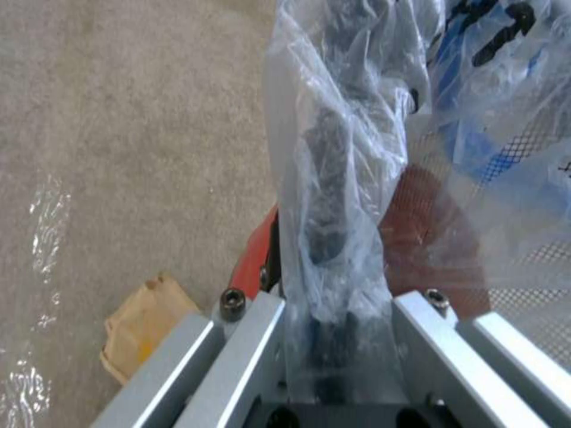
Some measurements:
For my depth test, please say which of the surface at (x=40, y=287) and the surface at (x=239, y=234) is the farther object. The surface at (x=239, y=234)
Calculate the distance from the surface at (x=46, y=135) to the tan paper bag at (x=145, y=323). 29.6 centimetres
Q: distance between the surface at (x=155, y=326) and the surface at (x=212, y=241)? 17.0 centimetres
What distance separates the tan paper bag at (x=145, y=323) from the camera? 32.7 centimetres
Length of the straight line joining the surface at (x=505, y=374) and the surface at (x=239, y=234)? 46.6 centimetres
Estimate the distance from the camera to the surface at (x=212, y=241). 48.6 centimetres
